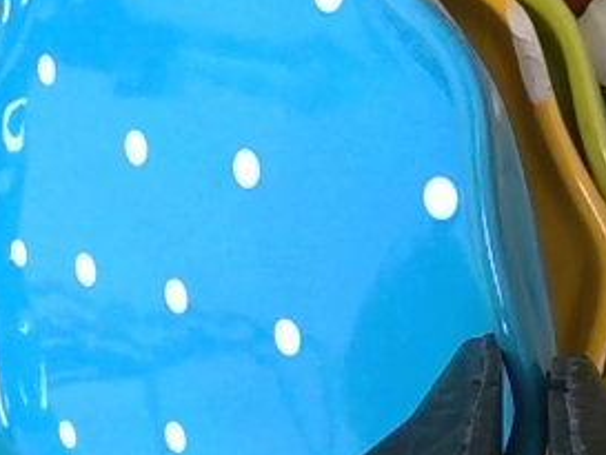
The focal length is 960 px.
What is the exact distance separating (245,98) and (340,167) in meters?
0.03

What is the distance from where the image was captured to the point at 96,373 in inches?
9.53

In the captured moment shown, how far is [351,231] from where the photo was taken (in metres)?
0.18

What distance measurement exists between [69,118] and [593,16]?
0.12 metres

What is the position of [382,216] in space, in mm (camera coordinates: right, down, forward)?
(14, -2, 169)

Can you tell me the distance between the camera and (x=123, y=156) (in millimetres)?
222

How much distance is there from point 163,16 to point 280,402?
0.263 feet

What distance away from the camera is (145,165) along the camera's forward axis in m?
0.22

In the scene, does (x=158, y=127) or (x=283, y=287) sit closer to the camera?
(x=283, y=287)

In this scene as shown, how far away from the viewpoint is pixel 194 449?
0.22 m

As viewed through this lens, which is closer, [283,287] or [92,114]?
[283,287]

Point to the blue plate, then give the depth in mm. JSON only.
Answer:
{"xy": [198, 172], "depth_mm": 205}

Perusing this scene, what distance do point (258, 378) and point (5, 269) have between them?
0.09 meters

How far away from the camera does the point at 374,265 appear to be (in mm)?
173

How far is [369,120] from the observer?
0.554 ft

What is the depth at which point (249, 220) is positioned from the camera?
0.20 metres

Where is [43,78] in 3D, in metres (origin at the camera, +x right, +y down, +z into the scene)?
(-0.056, -0.033, 0.236)
